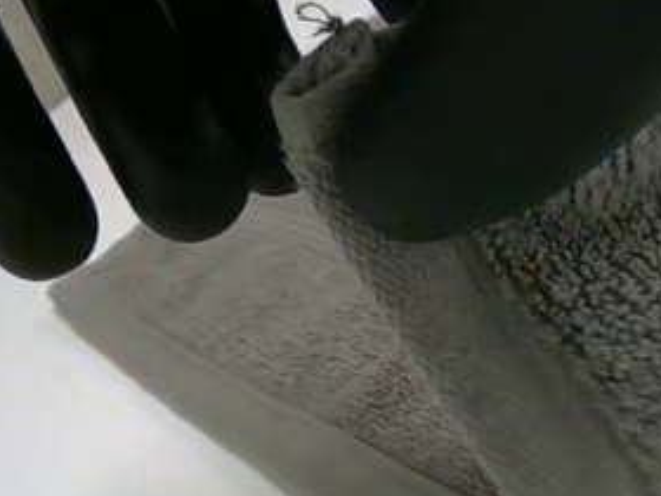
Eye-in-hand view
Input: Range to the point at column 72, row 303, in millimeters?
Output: Approximately 460 millimeters.
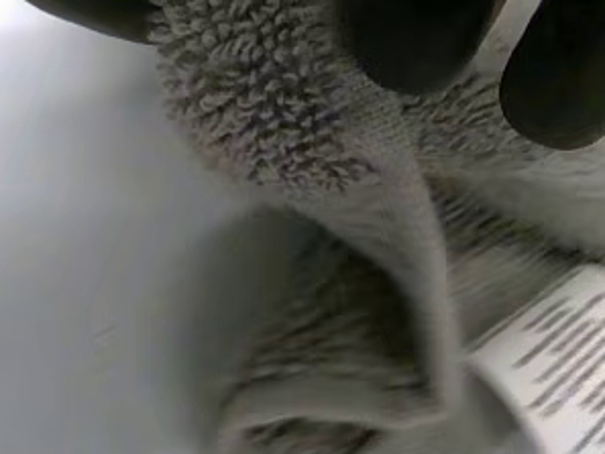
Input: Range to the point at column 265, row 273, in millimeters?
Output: Approximately 157 millimeters.
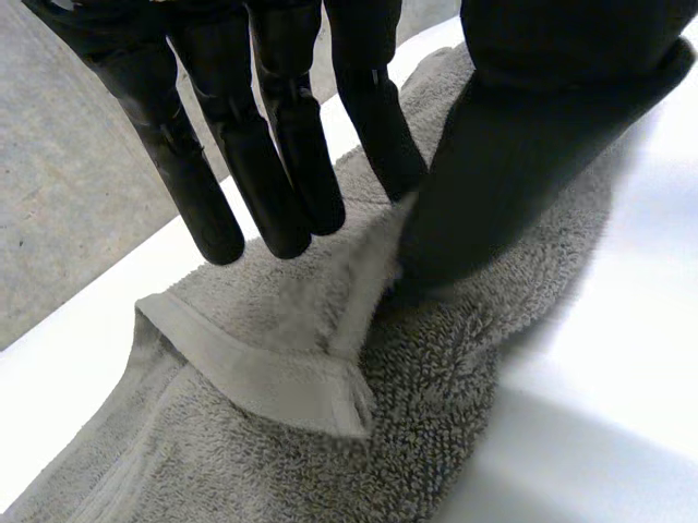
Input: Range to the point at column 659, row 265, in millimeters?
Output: Approximately 217 millimeters.
